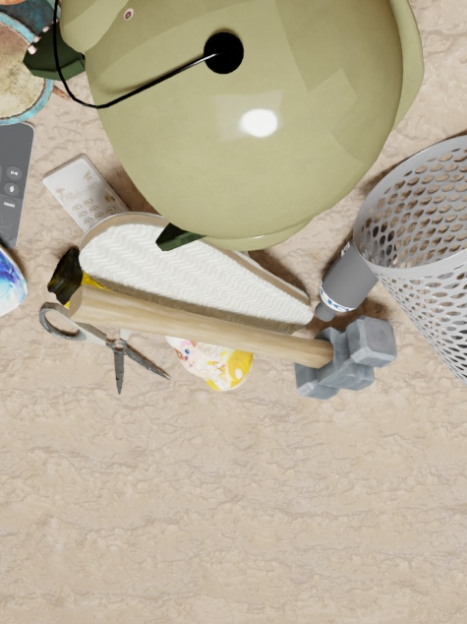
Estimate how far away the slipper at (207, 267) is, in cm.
85.8
